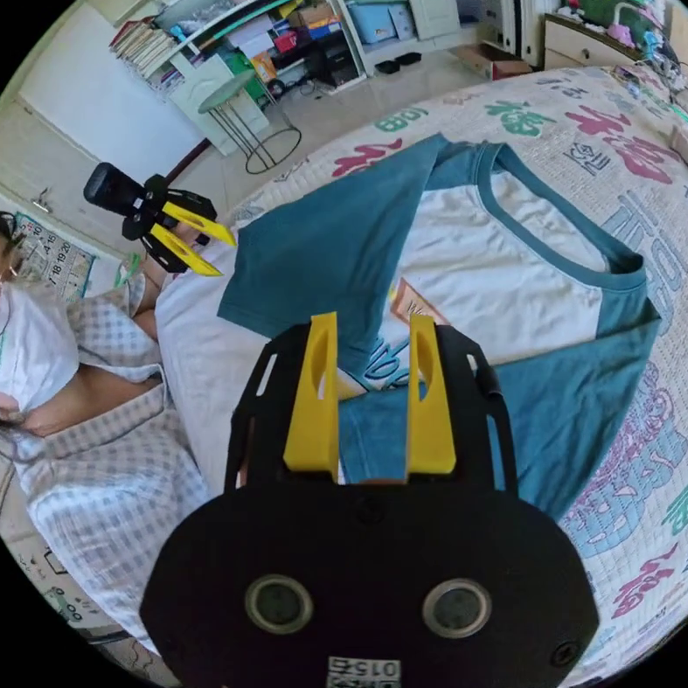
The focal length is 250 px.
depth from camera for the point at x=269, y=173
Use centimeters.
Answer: Approximately 112.0 cm.
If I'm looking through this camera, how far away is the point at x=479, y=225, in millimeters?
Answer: 207 mm, roughly.
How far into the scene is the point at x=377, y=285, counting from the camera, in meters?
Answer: The depth is 0.238 m.
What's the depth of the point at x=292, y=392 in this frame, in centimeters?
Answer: Maybe 8.1 cm.
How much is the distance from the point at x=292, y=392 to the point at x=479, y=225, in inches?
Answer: Approximately 9.4 in.
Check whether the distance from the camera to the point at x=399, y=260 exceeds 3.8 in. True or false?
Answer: true
